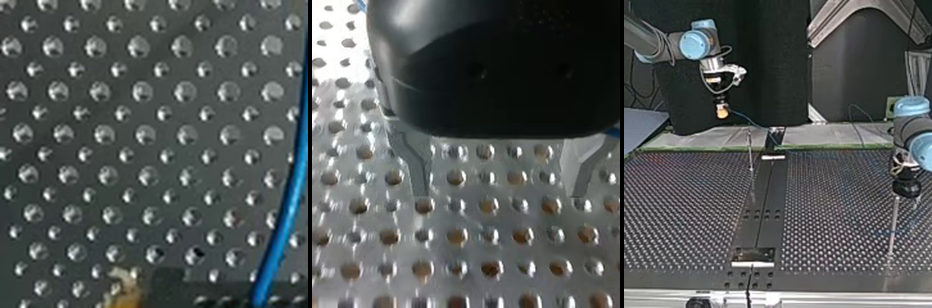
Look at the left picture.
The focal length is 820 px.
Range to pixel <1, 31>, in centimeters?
Approximately 39.0 cm.
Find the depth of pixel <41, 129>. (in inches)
Somewhere near 15.6 in.
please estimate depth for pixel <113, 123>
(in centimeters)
38.7 cm.
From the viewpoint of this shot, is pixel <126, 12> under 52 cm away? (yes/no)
yes
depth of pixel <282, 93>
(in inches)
Somewhere near 14.3 in.
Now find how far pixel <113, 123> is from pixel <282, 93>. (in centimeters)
8.0 cm
